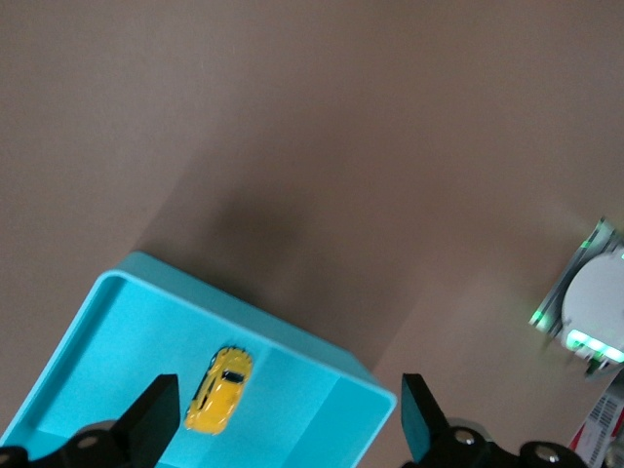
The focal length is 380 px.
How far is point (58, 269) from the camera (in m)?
0.369
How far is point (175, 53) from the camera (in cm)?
35.7
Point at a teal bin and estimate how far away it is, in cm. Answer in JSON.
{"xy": [313, 409], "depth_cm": 49.5}
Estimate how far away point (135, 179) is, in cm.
37.1
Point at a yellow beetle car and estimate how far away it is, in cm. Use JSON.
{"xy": [219, 392], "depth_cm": 40.8}
